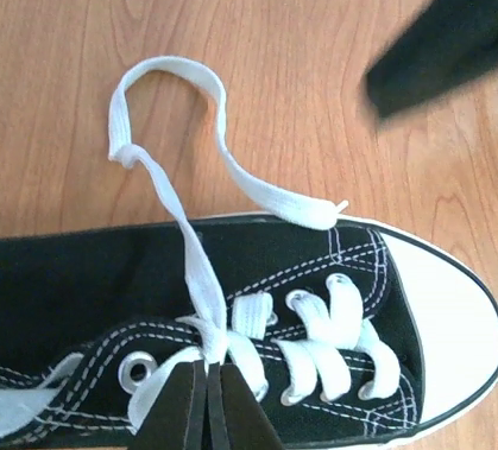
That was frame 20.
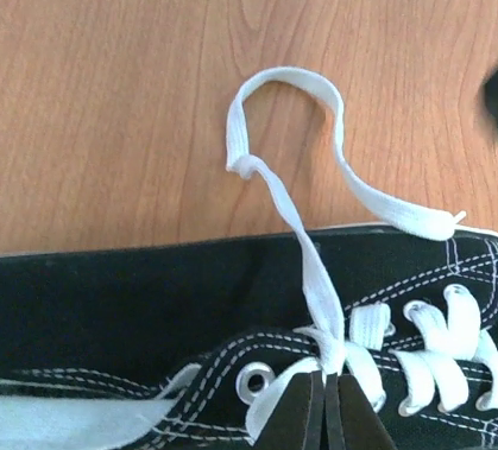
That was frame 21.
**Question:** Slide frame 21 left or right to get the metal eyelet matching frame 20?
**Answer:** left

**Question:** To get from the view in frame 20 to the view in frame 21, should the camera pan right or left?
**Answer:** left

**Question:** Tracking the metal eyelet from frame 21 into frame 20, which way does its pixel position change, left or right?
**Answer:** left

